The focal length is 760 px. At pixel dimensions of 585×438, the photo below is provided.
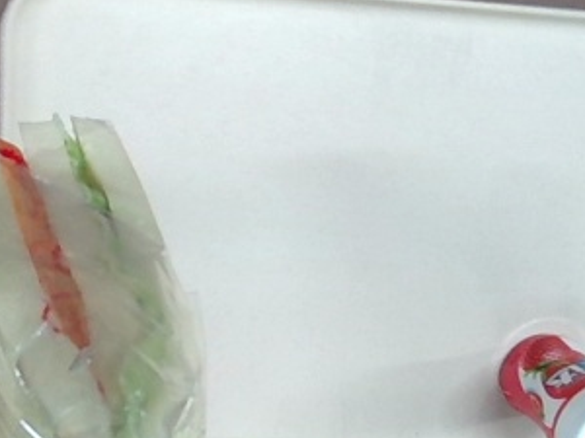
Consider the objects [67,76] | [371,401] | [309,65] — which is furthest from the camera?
[371,401]

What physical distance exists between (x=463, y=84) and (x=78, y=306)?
0.295 metres

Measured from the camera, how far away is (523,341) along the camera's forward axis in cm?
45.0

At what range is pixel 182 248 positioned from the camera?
0.396 m

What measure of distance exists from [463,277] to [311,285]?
0.086 metres

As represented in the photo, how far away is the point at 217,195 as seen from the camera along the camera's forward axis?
39.4 cm

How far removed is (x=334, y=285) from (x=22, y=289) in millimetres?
274

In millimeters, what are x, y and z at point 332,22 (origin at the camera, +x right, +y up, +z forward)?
(19, 98, 386)

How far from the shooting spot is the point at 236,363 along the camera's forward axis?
0.419 meters

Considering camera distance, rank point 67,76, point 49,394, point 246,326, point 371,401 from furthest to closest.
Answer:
point 371,401 → point 246,326 → point 67,76 → point 49,394

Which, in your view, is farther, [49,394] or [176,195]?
[176,195]

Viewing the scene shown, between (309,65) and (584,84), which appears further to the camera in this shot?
(584,84)

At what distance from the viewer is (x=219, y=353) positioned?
41.5cm

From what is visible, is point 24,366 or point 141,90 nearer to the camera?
point 24,366

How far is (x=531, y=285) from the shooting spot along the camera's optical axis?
0.443 meters

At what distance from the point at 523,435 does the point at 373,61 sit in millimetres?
242

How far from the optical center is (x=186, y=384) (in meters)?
0.157

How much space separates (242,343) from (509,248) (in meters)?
0.157

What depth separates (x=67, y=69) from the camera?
363mm

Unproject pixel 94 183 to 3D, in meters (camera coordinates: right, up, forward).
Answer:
(-0.051, 0.009, 0.191)

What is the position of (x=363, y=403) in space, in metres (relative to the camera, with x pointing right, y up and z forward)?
(0.040, -0.107, 0.441)

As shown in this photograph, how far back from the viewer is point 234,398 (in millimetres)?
424

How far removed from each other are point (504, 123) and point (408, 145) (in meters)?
0.052
